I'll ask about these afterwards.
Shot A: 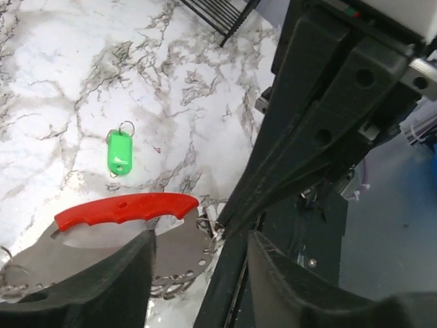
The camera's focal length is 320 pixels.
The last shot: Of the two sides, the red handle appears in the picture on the left.
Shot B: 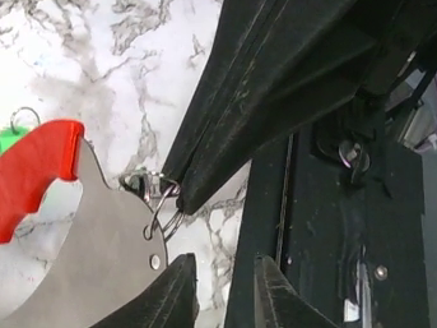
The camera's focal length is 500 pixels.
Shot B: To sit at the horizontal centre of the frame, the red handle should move right.
